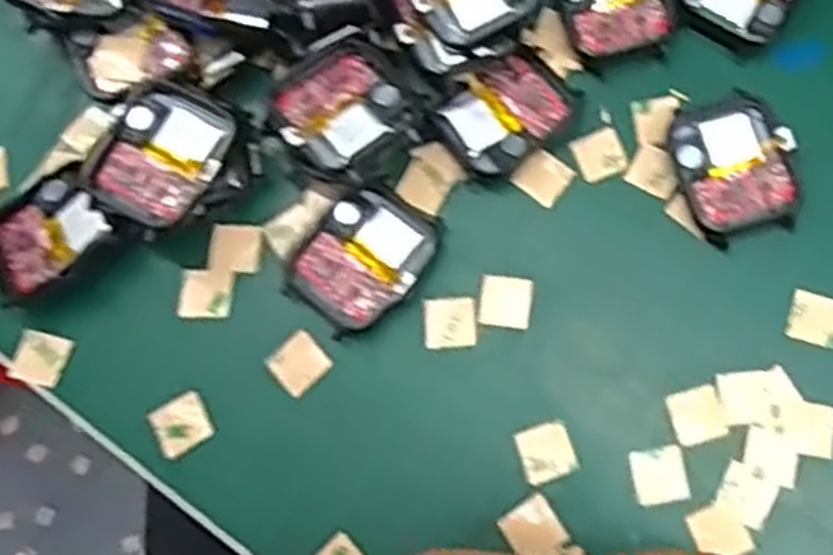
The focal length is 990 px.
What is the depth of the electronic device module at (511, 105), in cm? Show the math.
Opposite edges: (450, 151), (552, 70)
True size ~ 4.4 cm
Apparent size = sqrt((552 - 450)**2 + (151 - 70)**2) = 130 px
Distance = focal length * true size / apparent size = 990 * 4.4 / 130 = 33.5 cm
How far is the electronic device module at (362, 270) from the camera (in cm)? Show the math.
Opposite edges: (415, 208), (323, 319)
True size ~ 4.6 cm
Apparent size = sqrt((415 - 323)**2 + (319 - 208)**2) = 144 px
Distance = focal length * true size / apparent size = 990 * 4.6 / 144 = 31.6 cm
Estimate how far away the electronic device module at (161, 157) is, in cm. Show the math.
Opposite edges: (206, 94), (121, 218)
True size ~ 4.7 cm
Apparent size = sqrt((206 - 121)**2 + (218 - 94)**2) = 150 px
Distance = focal length * true size / apparent size = 990 * 4.7 / 150 = 31.0 cm
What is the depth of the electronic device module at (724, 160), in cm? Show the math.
Opposite edges: (682, 107), (725, 248)
True size ~ 4.8 cm
Apparent size = sqrt((725 - 682)**2 + (248 - 107)**2) = 147 px
Distance = focal length * true size / apparent size = 990 * 4.8 / 147 = 32.3 cm
